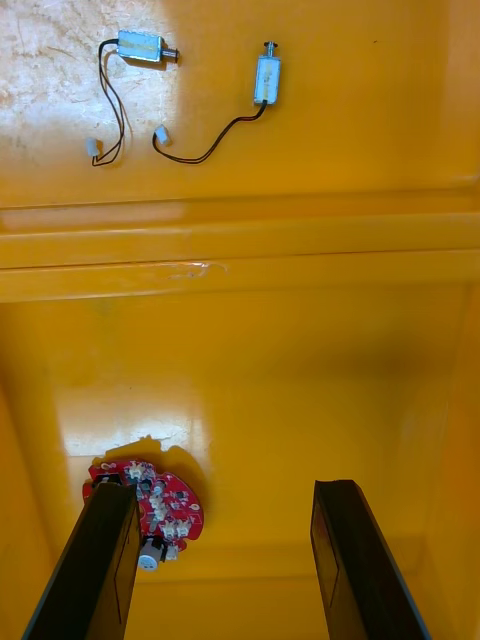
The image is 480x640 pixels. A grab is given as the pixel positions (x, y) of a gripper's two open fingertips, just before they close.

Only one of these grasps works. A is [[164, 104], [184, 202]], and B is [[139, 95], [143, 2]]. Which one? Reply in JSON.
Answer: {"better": "B", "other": "misses"}

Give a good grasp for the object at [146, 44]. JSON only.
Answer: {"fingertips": [[148, 89], [152, 11]]}

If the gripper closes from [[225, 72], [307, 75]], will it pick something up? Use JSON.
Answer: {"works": true}

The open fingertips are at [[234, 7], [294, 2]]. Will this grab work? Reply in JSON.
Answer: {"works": false, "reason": "misses"}

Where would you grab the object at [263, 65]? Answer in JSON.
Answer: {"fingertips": [[234, 76], [298, 79]]}

